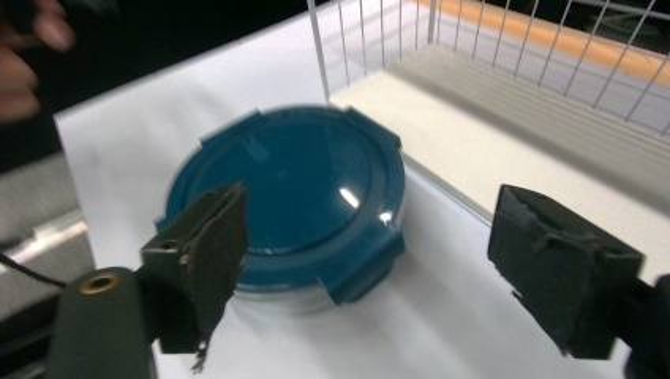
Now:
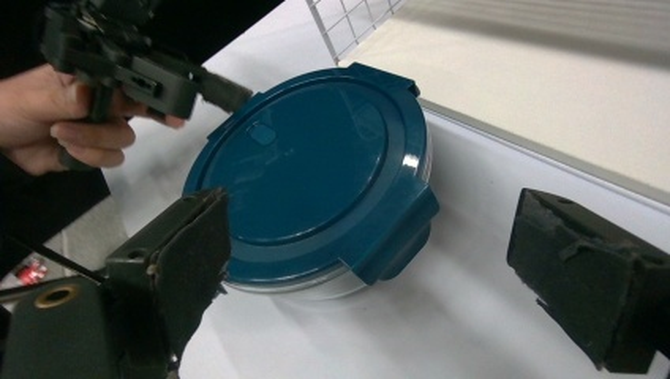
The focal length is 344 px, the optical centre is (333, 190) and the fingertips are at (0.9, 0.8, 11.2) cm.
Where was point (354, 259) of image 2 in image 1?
[328, 281]
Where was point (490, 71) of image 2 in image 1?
[457, 140]
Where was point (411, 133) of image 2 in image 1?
[392, 182]
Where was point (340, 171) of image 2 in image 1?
[328, 202]
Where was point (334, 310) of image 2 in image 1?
[290, 323]
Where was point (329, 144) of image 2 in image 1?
[321, 176]
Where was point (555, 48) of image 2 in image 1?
[510, 133]
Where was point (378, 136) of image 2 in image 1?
[363, 179]
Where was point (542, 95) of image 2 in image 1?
[495, 170]
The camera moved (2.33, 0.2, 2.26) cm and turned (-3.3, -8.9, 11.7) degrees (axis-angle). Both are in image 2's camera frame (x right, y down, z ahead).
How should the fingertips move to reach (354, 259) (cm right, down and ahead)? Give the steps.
In image 1: (328, 281)
Lens distortion: small
Without the rotation = (328, 281) rotated by (3.3, 8.9, -11.7) degrees = (398, 255)
Parallax in x = 398 - 354 = 44 px
Pixels from centre = 398 - 333 = 65 px
Depth = (focal length * move right - pixels from centre * move ahead) / parallax = (344 * 2.33 - 65 * 2.26) / 44 = (801.52 - 146.9) / 44 = 654.62 / 44 = 14.9 cm
Right of the camera = (x - centre x) * depth / focal length = (354 - 333) * 14.9 / 344 = 0.9 cm
Down from the camera = (y - centre y) * depth / focal length = (259 - 190) * 14.9 / 344 = 3.0 cm
From the fingertips = (right, down, depth) - fingertips = (0.9, 3.0, 14.9) - (0.9, 0.8, 11.2) = (0.0, 2.2, 3.7) cm
Would closing now pinch that exact spot? no
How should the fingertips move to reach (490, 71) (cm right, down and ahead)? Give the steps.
In image 1: (457, 140)
Lens distortion: small
Without the rotation = (457, 140) rotated by (3.3, 8.9, -11.7) degrees = (507, 83)
Parallax in x = 507 - 490 = 17 px
Pixels from centre = 507 - 333 = 174 px
Depth = (focal length * move right - pixels from centre * move ahead) / parallax = (344 * 2.33 - 174 * 2.26) / 17 = (801.52 - 393.24) / 17 = 408.28 / 17 = 24.0 cm
Right of the camera = (x - centre x) * depth / focal length = (490 - 333) * 24.0 / 344 = 11.0 cm
Down from the camera = (y - centre y) * depth / focal length = (71 - 190) * 24.0 / 344 = -8.3 cm
From the fingertips = (right, down, depth) - fingertips = (11.0, -8.3, 24.0) - (0.9, 0.8, 11.2) = (10.1, -9.1, 12.8) cm
Would closing now pinch that exact spot? no
